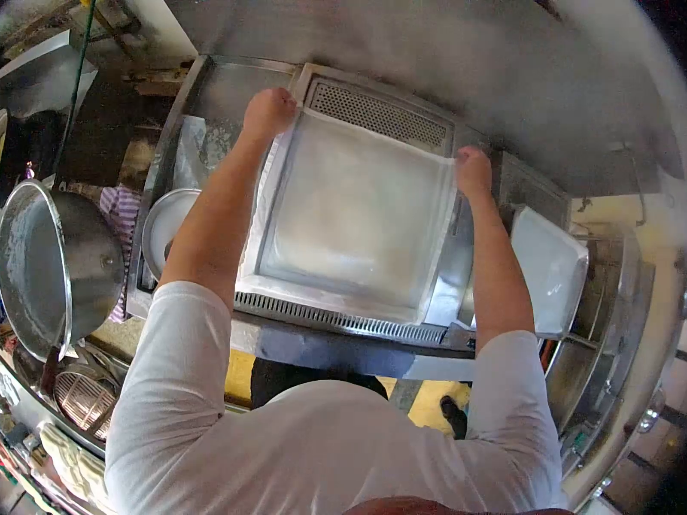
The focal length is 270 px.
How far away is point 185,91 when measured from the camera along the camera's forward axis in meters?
0.475

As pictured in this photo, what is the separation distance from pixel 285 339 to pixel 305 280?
0.162 metres

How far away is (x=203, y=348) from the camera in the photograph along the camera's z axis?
199 millimetres

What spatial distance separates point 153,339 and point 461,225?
2.384 ft

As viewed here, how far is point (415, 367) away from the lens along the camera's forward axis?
654 millimetres

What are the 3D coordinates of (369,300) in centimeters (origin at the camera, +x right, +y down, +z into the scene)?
(5.5, 8.8, 54.5)

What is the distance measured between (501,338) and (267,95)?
52.4cm

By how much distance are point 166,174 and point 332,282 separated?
467 mm

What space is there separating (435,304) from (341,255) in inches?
13.48

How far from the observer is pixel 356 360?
1.947 feet

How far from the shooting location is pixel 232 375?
1354 mm

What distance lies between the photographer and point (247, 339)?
55.6 centimetres

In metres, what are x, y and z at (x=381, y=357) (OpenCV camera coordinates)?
(0.096, 0.244, 0.614)

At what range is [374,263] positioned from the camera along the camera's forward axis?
1.806 ft

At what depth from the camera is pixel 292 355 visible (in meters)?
0.566

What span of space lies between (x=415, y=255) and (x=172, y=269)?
0.470 meters

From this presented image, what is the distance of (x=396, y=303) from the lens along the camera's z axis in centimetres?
56.3

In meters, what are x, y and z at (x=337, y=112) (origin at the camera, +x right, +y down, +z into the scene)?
(-0.009, -0.314, 0.511)
